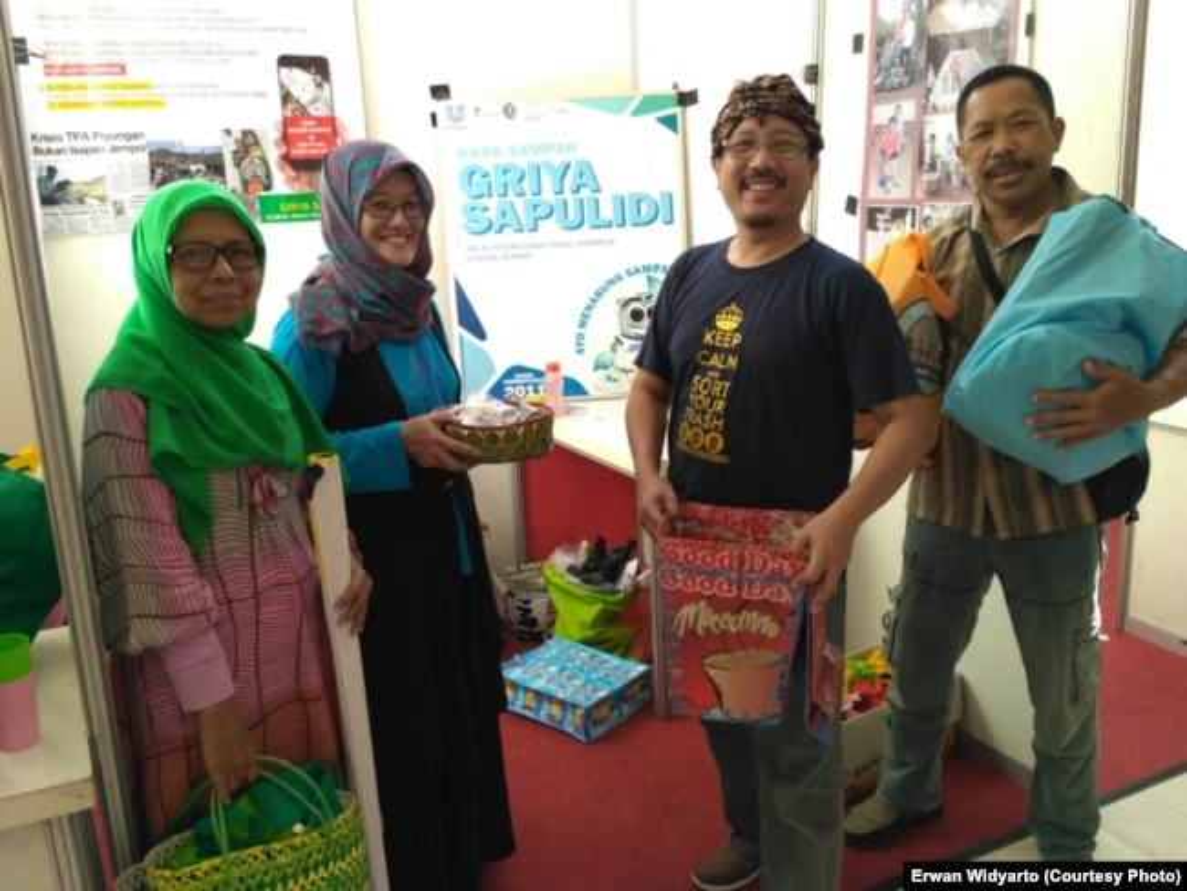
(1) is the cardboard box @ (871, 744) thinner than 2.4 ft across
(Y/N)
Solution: Y
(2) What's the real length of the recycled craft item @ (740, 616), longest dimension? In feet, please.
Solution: 1.4 ft
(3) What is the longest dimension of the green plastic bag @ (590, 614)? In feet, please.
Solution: 1.3 ft
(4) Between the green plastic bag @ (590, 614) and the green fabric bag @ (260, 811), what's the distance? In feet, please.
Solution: 6.9 ft
